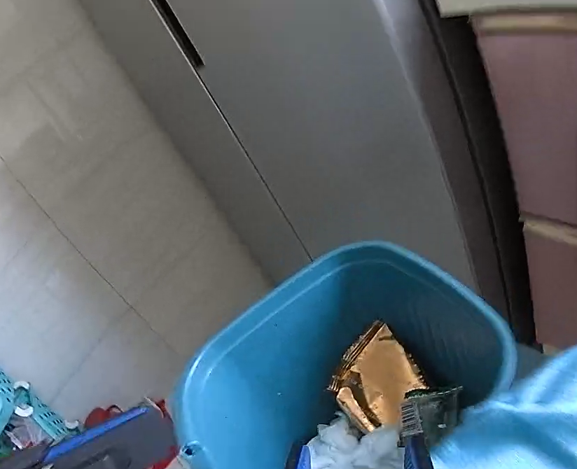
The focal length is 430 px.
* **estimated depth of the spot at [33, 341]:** 108.1 cm
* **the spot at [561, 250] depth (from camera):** 54.1 cm
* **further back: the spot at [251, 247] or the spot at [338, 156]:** the spot at [251, 247]
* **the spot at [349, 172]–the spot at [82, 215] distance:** 82.1 cm
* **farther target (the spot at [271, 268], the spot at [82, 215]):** the spot at [271, 268]
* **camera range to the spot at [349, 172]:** 67.9 cm
